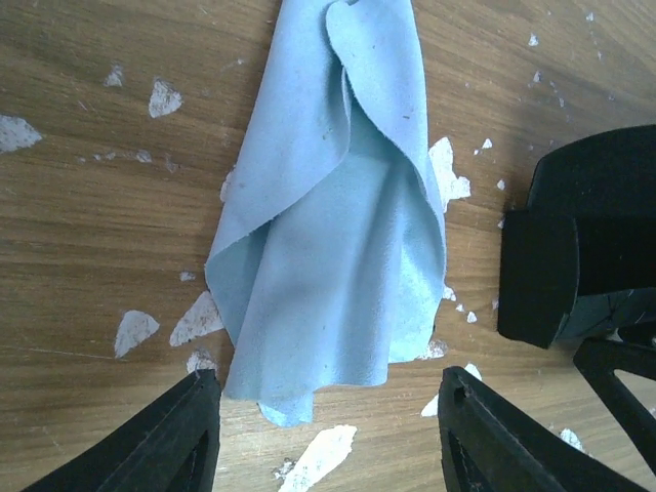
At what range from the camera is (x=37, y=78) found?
88 mm

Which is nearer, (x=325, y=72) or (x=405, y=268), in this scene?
(x=325, y=72)

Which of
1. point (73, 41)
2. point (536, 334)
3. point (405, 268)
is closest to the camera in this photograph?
point (73, 41)

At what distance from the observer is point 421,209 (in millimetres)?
122

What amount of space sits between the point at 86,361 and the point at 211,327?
0.031m

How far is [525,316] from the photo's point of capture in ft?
0.522

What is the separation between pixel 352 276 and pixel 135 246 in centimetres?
6.3

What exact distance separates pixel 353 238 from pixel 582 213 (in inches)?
3.36

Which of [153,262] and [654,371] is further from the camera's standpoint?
[654,371]

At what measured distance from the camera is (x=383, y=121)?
11.0cm

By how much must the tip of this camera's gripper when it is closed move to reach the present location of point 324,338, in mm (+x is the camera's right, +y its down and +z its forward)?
(-1, -7, 29)

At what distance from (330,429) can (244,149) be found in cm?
9.4

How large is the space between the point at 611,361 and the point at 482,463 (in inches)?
5.12

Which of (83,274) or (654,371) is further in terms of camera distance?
(654,371)

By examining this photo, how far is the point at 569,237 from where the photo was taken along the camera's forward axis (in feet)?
0.467

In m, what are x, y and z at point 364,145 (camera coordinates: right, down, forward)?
(0.011, -0.032, 0.122)

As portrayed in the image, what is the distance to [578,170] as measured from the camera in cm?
14.4

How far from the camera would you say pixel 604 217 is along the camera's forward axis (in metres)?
0.142

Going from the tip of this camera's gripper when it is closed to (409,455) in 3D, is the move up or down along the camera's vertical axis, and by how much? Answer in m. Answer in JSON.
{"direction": "down", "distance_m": 0.044}

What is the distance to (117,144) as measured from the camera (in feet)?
0.316

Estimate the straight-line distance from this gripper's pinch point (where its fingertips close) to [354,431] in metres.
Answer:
0.052

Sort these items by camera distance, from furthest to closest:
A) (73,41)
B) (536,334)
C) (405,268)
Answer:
(536,334) → (405,268) → (73,41)

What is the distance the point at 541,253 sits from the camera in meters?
0.152

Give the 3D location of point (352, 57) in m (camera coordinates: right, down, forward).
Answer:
(0.007, -0.053, 0.110)

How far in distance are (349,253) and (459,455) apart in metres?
0.065

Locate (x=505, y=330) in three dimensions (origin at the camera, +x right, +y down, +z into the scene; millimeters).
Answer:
(75, 34, 168)

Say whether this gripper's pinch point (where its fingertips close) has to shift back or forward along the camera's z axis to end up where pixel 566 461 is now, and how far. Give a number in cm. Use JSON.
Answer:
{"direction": "back", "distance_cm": 4.1}
